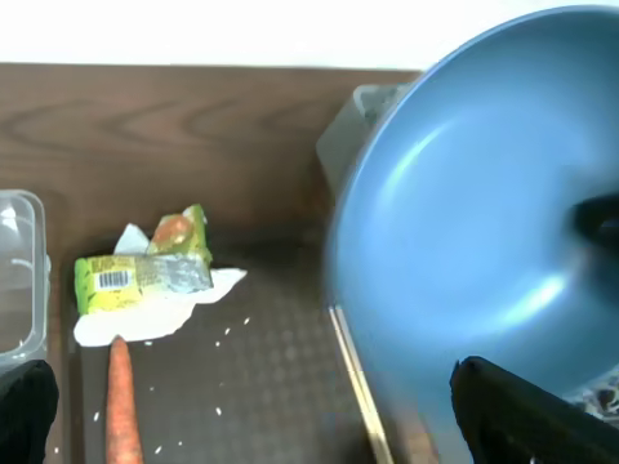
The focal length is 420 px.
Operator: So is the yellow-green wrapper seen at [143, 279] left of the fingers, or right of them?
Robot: left
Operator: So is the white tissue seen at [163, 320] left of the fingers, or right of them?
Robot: left
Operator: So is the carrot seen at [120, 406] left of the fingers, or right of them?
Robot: left
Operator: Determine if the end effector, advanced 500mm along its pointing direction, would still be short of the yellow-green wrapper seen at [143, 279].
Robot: No.
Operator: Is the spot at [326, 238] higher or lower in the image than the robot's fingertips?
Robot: Higher.
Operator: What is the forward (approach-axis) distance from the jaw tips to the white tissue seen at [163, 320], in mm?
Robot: 244
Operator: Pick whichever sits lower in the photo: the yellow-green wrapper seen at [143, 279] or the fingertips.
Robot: The fingertips.
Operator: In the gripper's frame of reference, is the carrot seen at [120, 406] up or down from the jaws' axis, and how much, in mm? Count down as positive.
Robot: 207
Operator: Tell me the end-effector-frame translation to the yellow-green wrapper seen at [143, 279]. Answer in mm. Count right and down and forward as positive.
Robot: (-104, 138, 259)
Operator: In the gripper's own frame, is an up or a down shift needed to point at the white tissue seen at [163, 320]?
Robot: down
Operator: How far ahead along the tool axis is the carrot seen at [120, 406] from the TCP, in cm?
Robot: 17.3
